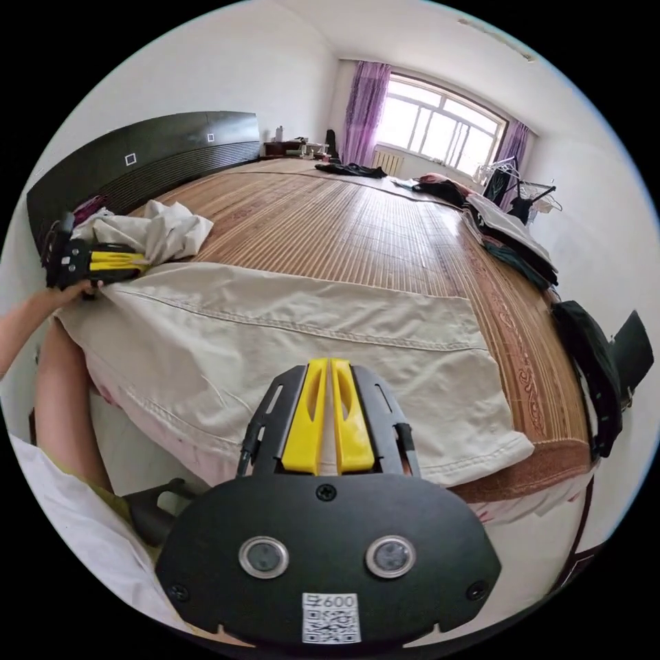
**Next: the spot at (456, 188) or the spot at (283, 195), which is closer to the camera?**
spot at (283, 195)

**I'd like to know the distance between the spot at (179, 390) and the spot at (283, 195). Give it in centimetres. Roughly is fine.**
77

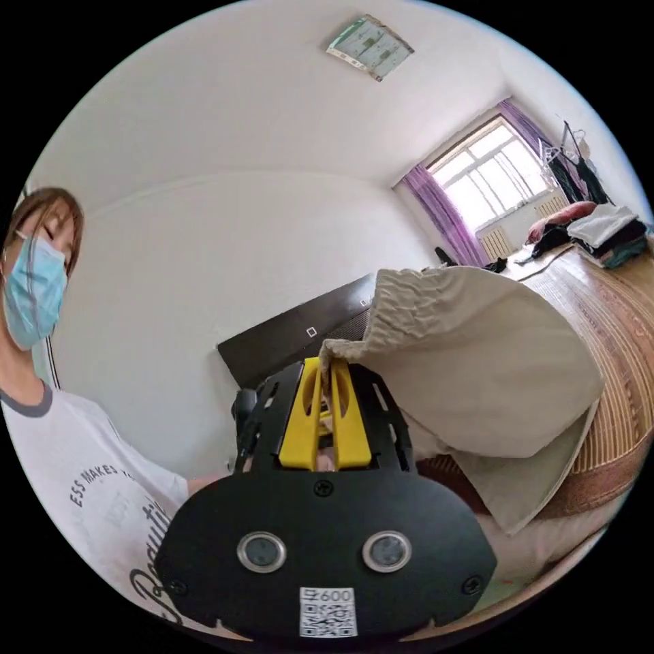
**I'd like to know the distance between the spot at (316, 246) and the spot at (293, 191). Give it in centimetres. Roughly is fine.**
117

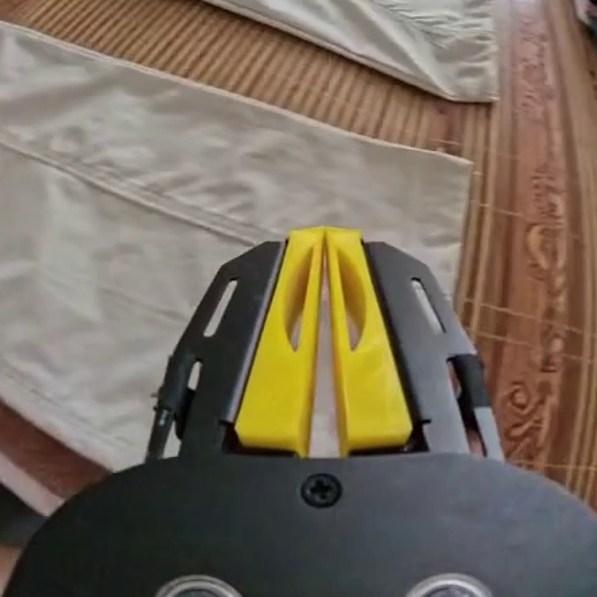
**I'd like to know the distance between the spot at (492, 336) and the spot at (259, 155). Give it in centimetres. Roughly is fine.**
24

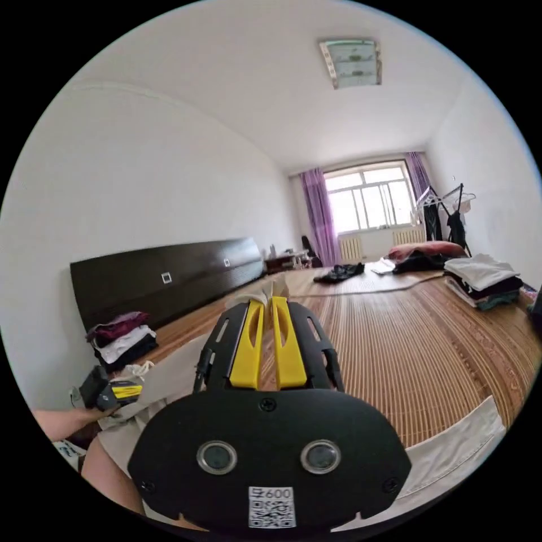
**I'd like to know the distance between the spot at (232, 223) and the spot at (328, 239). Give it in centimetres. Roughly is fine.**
334

